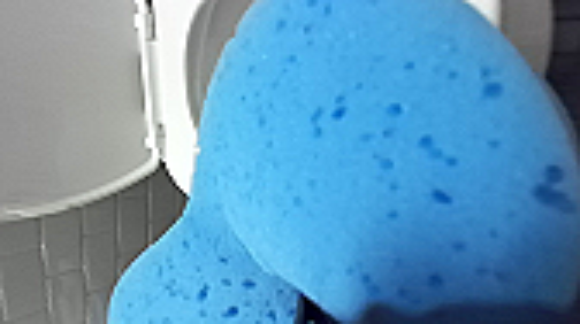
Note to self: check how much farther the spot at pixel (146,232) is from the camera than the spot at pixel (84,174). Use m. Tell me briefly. I'd say 0.410m.
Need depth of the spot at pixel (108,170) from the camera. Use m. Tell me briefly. 0.465m, roughly.
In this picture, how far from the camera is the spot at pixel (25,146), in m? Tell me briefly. Maybe 0.405m.
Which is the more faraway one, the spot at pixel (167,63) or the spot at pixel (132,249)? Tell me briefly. The spot at pixel (132,249) is the more distant one.
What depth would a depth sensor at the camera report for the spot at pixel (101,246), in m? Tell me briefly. Estimated at 0.773m.
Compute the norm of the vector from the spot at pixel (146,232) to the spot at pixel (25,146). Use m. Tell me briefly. Best guess: 0.504m.
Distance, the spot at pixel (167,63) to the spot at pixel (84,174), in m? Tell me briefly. That's roughly 0.206m.
